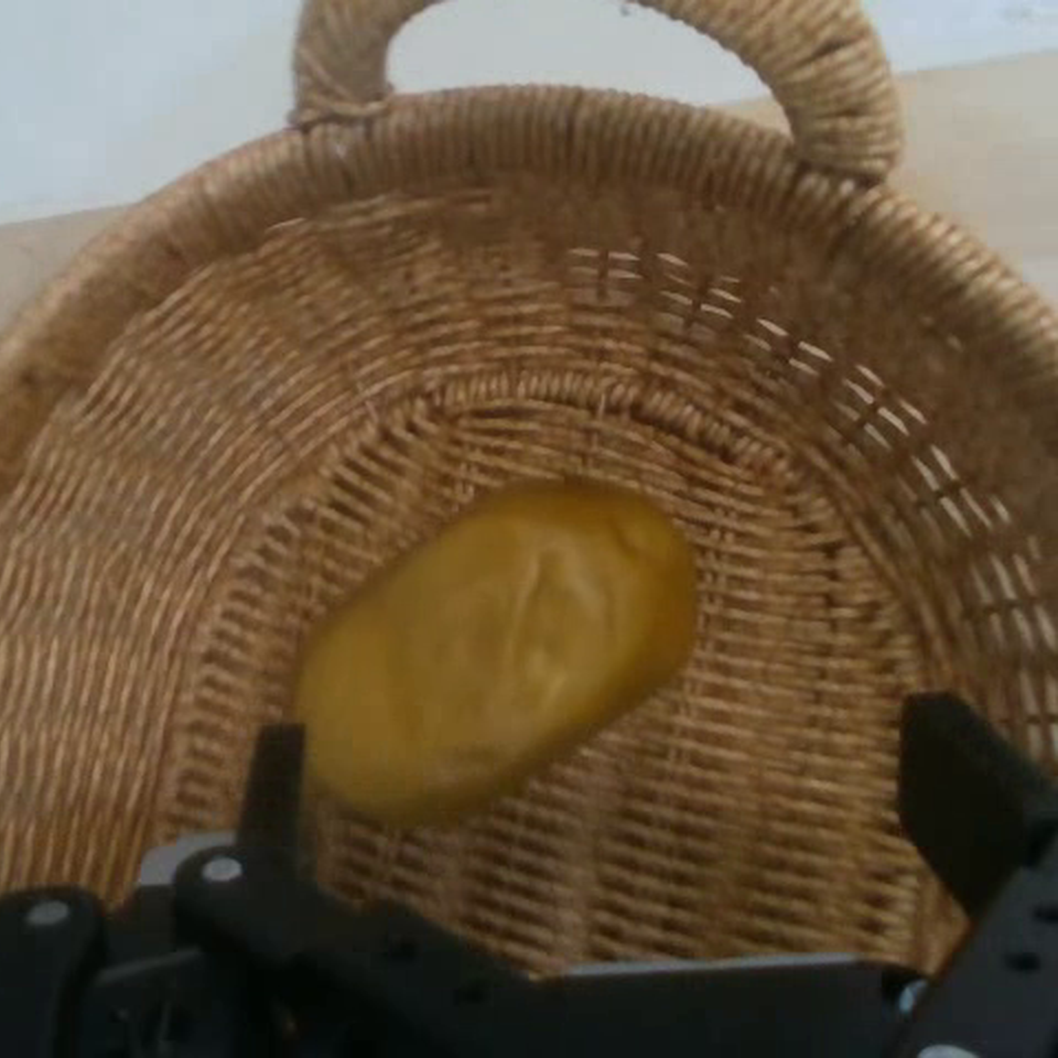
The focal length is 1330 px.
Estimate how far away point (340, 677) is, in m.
0.264
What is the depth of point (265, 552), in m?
0.326
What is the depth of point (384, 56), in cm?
24.2
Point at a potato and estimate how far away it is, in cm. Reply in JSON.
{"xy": [497, 649], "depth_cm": 25.4}
